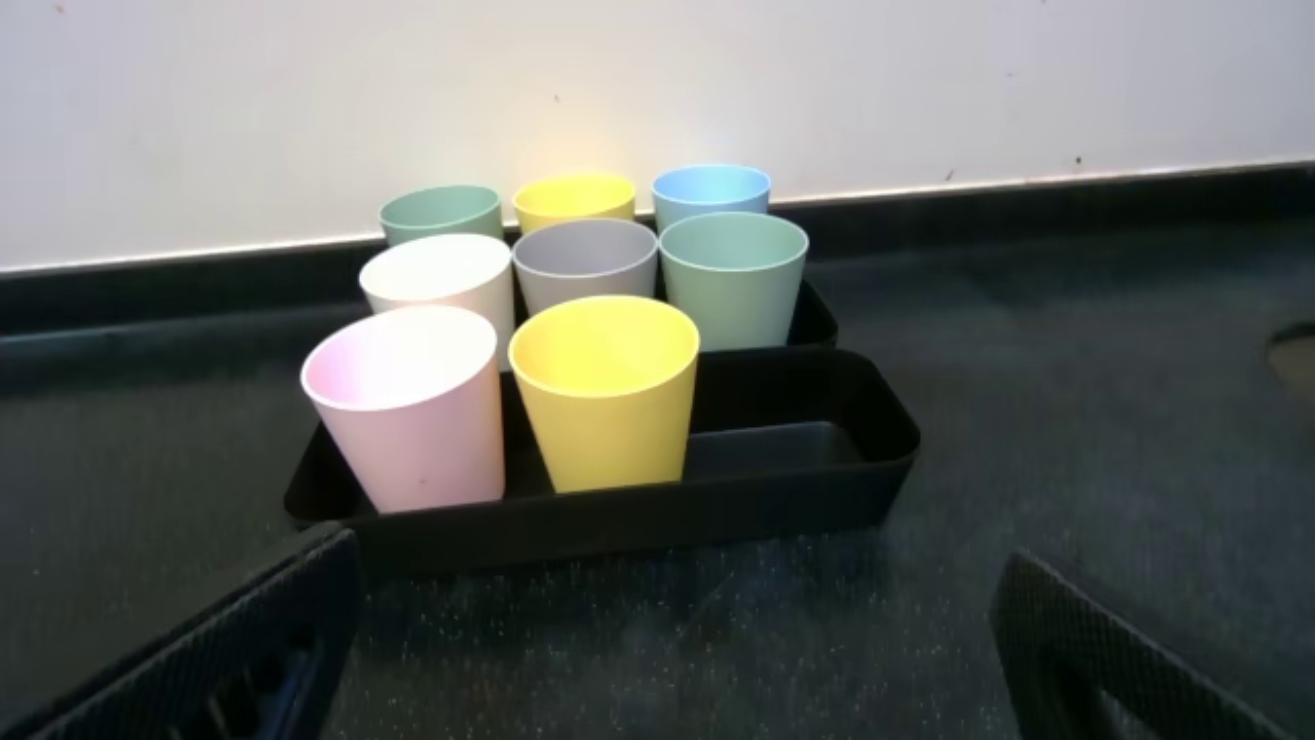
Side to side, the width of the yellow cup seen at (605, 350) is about 6.2cm.
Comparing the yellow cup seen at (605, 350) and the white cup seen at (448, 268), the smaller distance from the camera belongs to the yellow cup.
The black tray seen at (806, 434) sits 33.7cm from the camera.
